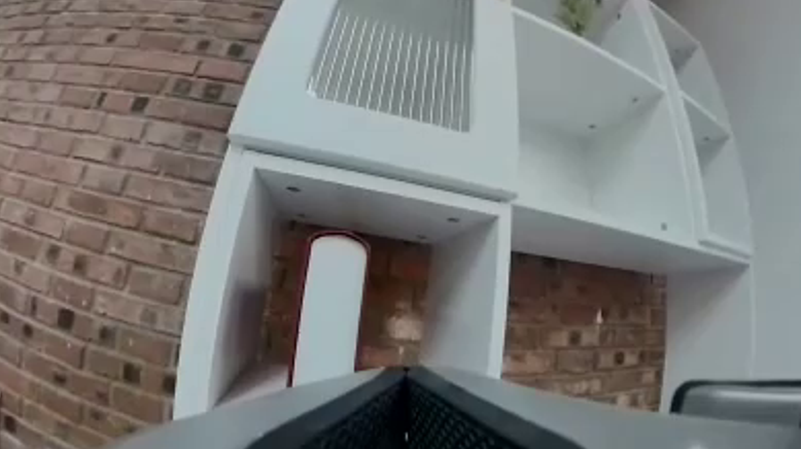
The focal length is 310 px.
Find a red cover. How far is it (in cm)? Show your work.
Position in the image: (326, 307)
Edge pixels: (299, 306), (358, 314)
Size in pixels = √((358 − 299)² + (314 − 306)²) = 60 px
Real size ≈ 4.7 cm
Depth = focal length × real size ÷ size in pixels = 310 × 4.7 ÷ 60 = 24.3 cm
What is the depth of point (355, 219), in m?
0.438
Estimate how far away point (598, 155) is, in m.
0.673
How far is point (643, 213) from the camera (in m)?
0.530
